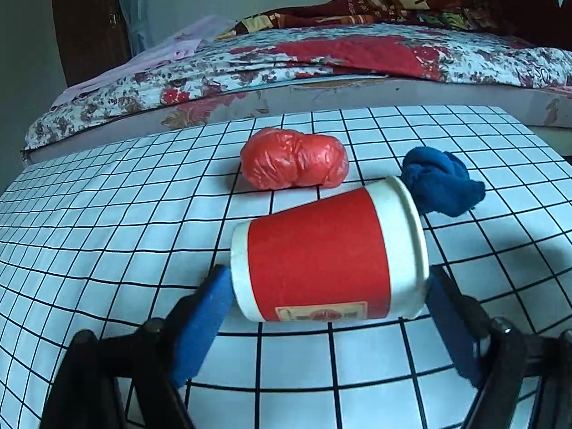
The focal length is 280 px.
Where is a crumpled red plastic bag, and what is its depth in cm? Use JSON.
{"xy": [296, 157], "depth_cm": 24.7}
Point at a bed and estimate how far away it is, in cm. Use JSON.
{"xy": [334, 66], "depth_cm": 45.6}
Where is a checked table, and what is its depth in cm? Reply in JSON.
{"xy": [107, 226], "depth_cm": 24.2}
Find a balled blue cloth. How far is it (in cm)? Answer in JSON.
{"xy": [444, 180], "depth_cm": 19.3}
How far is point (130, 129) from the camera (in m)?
0.460
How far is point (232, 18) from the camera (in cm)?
147.7
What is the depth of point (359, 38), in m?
0.546
